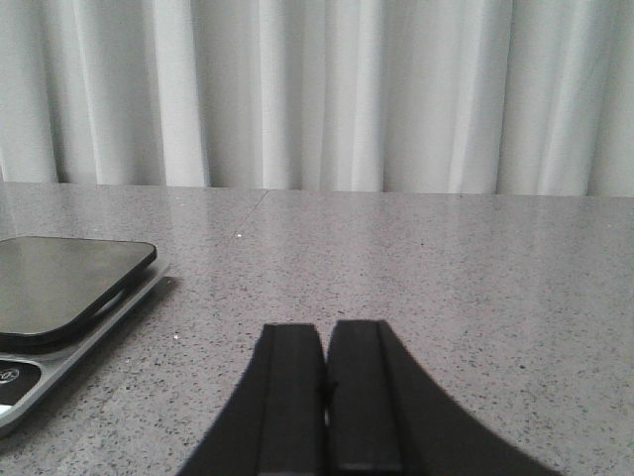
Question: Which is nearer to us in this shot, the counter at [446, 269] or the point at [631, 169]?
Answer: The counter at [446, 269].

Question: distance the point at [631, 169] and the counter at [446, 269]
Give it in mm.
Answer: Approx. 422 millimetres.

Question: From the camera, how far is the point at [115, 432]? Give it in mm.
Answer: Approx. 249 millimetres.

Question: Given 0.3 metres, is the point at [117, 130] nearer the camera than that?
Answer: No.

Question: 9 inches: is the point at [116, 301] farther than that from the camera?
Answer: Yes.

